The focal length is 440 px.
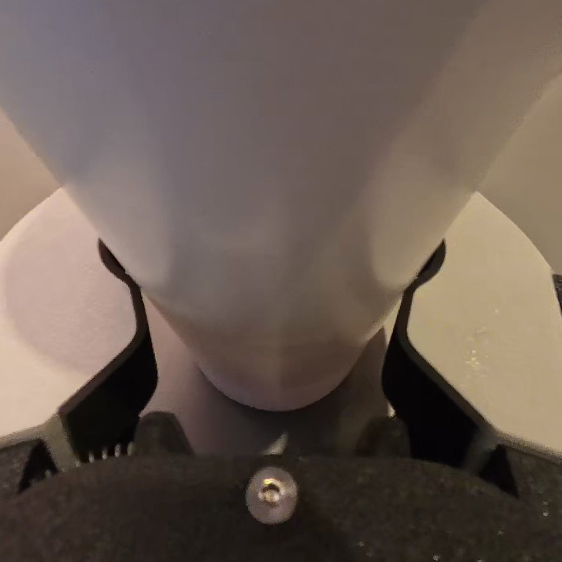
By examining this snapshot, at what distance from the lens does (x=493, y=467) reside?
0.222 feet

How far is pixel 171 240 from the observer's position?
6.4 cm

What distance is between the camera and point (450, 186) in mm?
59

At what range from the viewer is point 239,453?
178 mm

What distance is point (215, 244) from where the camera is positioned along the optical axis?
0.063m

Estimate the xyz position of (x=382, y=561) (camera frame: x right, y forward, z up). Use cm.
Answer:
(1.0, 5.2, -2.7)

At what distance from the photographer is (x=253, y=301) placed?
0.079 meters

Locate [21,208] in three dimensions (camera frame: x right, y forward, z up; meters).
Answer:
(-0.129, 0.213, 0.038)

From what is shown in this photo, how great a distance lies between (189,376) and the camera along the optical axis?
188 mm

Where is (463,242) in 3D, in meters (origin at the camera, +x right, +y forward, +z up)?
(0.040, 0.095, 0.009)

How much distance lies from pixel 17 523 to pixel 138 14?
0.176ft

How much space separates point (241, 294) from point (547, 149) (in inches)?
8.98

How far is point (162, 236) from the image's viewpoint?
0.064 meters

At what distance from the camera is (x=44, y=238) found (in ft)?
0.302
